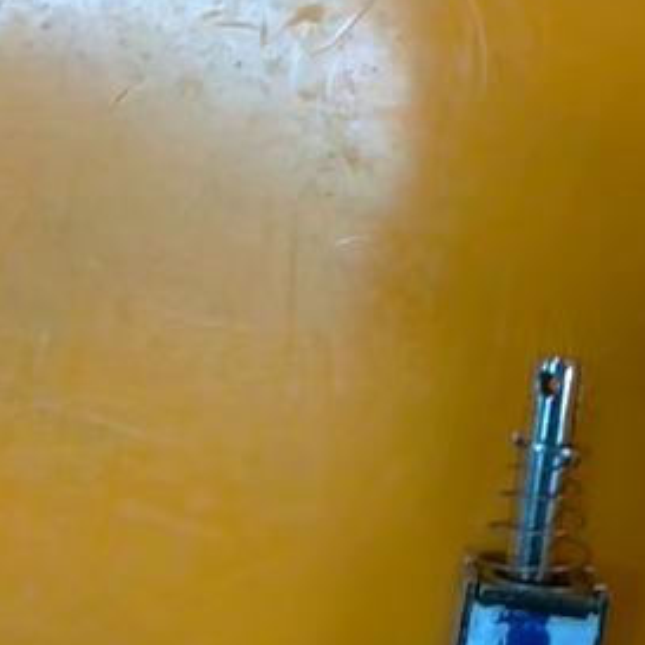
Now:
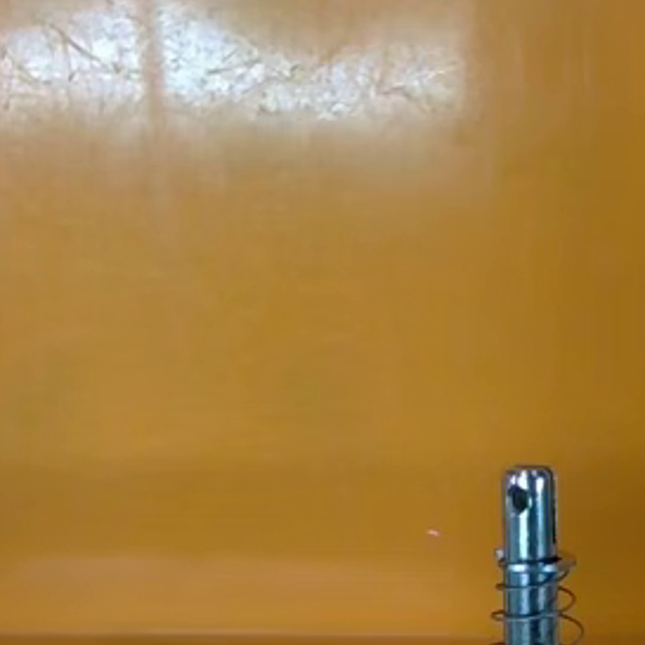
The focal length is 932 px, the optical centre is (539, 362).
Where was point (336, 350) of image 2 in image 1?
out of view
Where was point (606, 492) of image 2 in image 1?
out of view
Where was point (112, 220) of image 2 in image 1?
out of view
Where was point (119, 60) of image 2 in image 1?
out of view
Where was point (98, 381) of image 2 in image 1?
out of view
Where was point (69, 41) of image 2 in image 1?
out of view
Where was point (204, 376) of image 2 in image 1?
out of view
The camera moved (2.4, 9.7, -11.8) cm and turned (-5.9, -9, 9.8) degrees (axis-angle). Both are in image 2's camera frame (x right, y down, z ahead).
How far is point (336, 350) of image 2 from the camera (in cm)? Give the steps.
In image 1: out of view, so can't triangulate
Estimated depth ≈ 25.2 cm
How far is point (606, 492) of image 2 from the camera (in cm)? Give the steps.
In image 1: out of view, so can't triangulate
Estimated depth ≈ 26.0 cm
